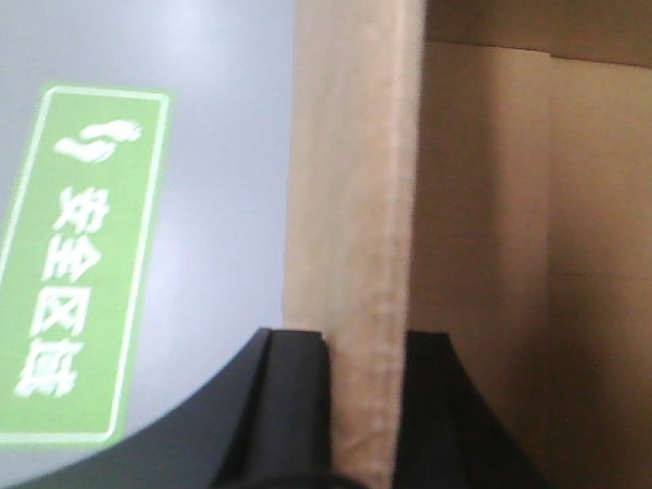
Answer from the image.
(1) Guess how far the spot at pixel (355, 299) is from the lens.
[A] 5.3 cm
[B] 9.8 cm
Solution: B
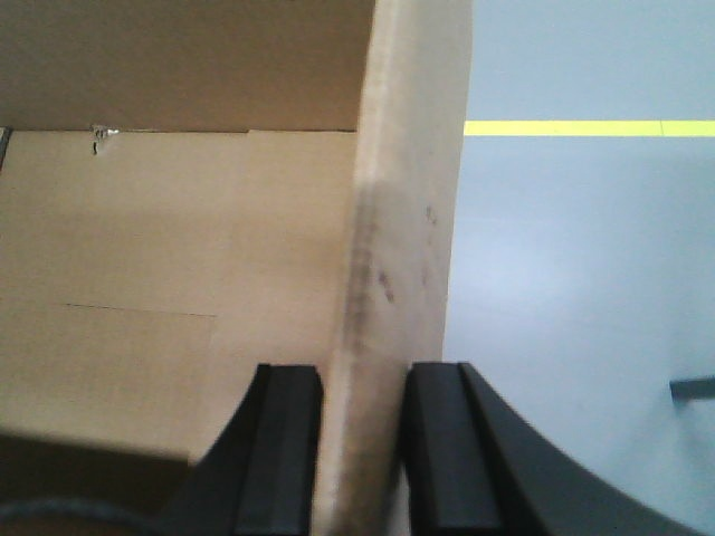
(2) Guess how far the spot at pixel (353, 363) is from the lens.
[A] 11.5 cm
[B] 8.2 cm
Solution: B
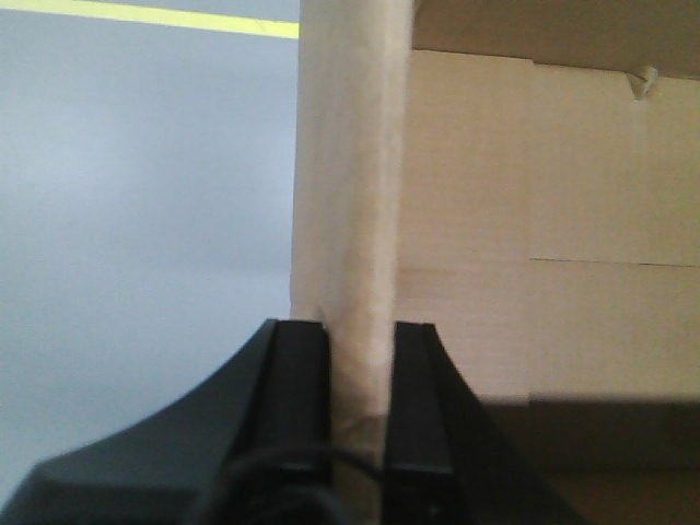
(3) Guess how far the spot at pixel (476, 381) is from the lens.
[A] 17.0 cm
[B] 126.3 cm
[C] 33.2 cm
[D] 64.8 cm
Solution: C
